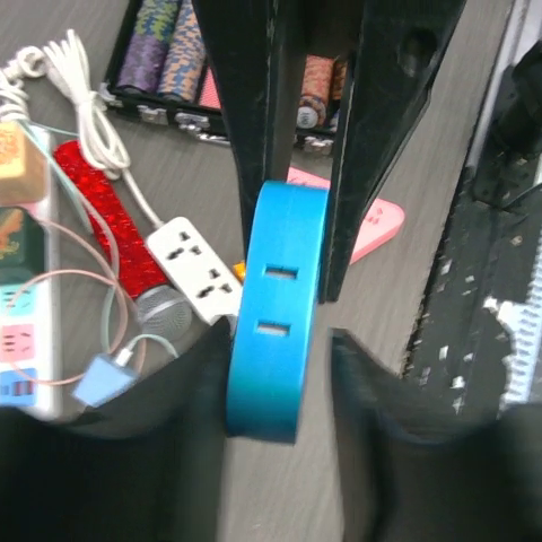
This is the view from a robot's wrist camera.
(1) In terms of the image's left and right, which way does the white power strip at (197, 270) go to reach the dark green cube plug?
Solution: left
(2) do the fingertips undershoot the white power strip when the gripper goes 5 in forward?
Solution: yep
